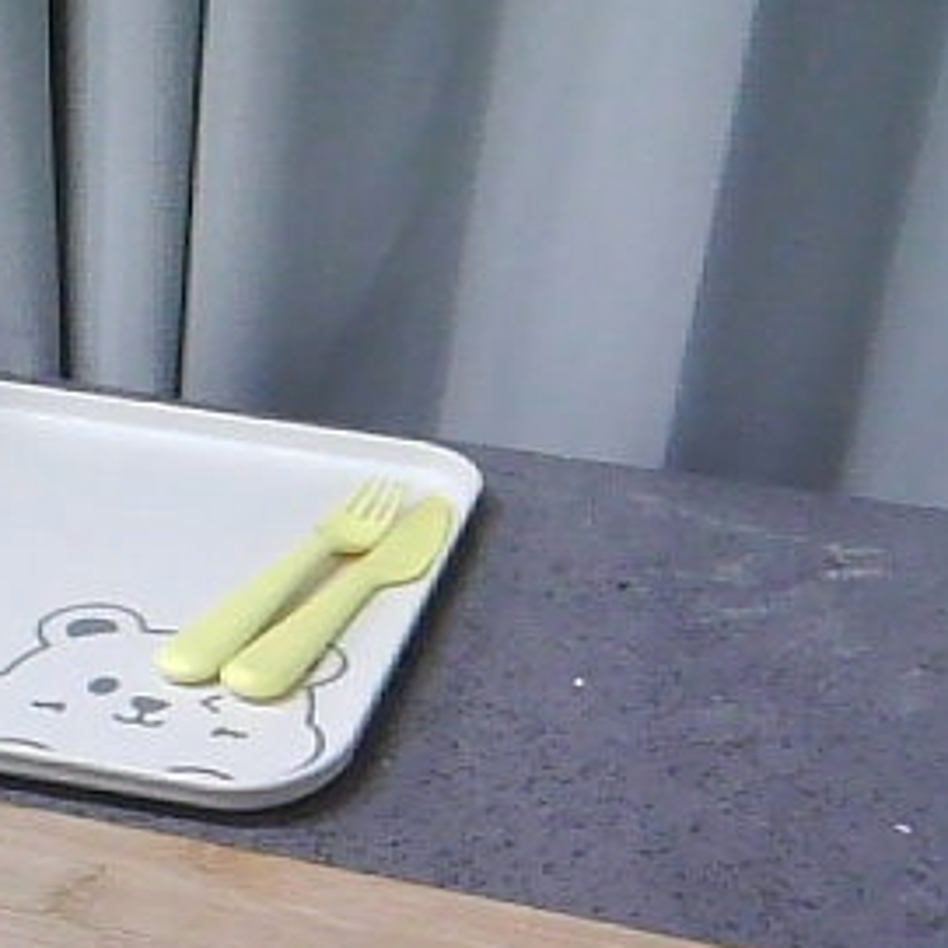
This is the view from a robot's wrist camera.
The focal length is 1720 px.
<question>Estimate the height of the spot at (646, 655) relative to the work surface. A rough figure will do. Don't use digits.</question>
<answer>zero centimetres</answer>
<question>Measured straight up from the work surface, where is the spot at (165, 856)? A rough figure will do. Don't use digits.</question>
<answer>two centimetres</answer>
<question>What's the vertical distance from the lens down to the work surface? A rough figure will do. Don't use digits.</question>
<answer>twenty-eight centimetres</answer>
